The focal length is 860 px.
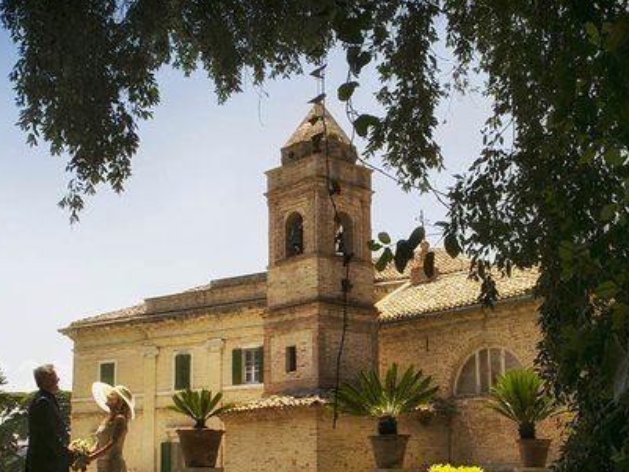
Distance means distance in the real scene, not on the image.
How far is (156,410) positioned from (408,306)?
13976 mm

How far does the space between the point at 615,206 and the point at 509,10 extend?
14.7 ft

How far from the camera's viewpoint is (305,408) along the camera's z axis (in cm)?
2563

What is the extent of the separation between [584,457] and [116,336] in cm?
3543

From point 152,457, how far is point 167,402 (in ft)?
7.96

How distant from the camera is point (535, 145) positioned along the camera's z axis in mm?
7178

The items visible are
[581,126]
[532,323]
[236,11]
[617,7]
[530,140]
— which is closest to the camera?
[581,126]

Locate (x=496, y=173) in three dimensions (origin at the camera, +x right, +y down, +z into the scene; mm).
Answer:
(1585, -545, 7474)

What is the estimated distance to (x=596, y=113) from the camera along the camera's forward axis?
5071 mm

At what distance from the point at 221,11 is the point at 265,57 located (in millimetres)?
674

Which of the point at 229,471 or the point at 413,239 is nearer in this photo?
the point at 413,239

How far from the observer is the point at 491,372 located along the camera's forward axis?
26401mm

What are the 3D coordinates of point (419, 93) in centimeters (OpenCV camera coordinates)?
(101, -136, 826)

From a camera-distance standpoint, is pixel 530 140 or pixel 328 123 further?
pixel 328 123

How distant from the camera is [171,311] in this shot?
39298 mm

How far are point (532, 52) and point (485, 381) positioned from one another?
20.8 m

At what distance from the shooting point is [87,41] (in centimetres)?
843

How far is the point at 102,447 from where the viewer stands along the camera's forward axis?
968 centimetres

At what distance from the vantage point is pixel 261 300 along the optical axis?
35493mm

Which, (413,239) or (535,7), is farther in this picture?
(535,7)

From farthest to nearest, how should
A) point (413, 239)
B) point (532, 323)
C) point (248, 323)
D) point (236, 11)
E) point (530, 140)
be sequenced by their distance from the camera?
point (248, 323) > point (532, 323) > point (236, 11) > point (530, 140) > point (413, 239)

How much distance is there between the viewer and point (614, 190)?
6.17 metres

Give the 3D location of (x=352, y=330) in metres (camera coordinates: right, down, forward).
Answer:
(1.25, 3.13, 28.37)
